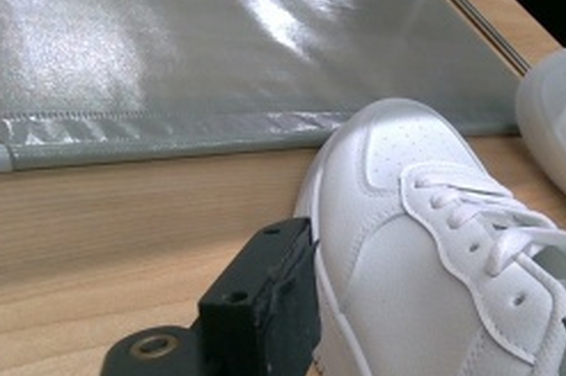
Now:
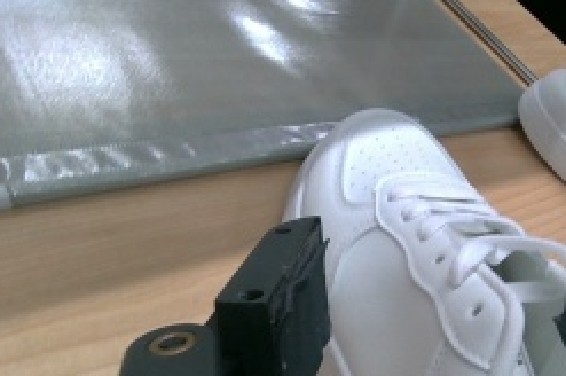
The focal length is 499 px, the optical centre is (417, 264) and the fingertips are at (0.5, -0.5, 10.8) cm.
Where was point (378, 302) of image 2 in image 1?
[403, 290]
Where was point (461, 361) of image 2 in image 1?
[502, 353]
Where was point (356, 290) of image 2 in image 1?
[378, 277]
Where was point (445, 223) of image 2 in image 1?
[478, 212]
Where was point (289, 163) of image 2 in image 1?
[305, 150]
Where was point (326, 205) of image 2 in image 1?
[348, 189]
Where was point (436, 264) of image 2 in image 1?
[470, 253]
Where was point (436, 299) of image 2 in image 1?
[472, 287]
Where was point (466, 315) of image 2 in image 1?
[507, 304]
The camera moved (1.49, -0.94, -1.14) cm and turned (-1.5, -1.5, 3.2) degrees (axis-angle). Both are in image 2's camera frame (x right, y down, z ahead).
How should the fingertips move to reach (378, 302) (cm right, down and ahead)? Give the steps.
In image 1: (403, 290)
Lens distortion: small
Corrected for the turn = (403, 290) rotated by (1.5, 1.5, -3.2) degrees = (417, 277)
Disparity in x = 417 - 378 = 39 px
Pixels from centre = 417 - 417 = 0 px
Depth = (focal length * move right - pixels from centre * move ahead) / disparity = (499 * 1.49 - 0 * (-1.14)) / 39 = (743.51 - 0) / 39 = 743.51 / 39 = 19.1 cm
Right of the camera = (x - centre x) * depth / focal length = (378 - 417) * 19.1 / 499 = -1.5 cm
Down from the camera = (y - centre y) * depth / focal length = (302 - 264) * 19.1 / 499 = 1.5 cm
Offset = (right, down, depth) - fingertips = (-1.5, 1.5, 19.1) - (0.5, -0.5, 10.8) = (-2.0, 2.0, 8.3) cm
If I closed now, would that point be between the fingertips? no
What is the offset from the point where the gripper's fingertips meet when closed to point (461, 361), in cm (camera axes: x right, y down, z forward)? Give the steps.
In image 1: (502, 353)
Lens distortion: small
Corrected for the turn = (502, 353) rotated by (1.5, 1.5, -3.2) degrees = (520, 335)
Disparity in x = 520 - 461 = 59 px
Pixels from centre = 520 - 417 = 103 px
Depth = (focal length * move right - pixels from centre * move ahead) / disparity = (499 * 1.49 - 103 * (-1.14)) / 59 = (743.51 - (-117.42)) / 59 = 860.93 / 59 = 14.6 cm
Right of the camera = (x - centre x) * depth / focal length = (461 - 417) * 14.6 / 499 = 1.3 cm
Down from the camera = (y - centre y) * depth / focal length = (361 - 264) * 14.6 / 499 = 2.8 cm
Offset = (right, down, depth) - fingertips = (1.3, 2.8, 14.6) - (0.5, -0.5, 10.8) = (0.8, 3.3, 3.8) cm
If I closed now, would that point be between the fingertips? no
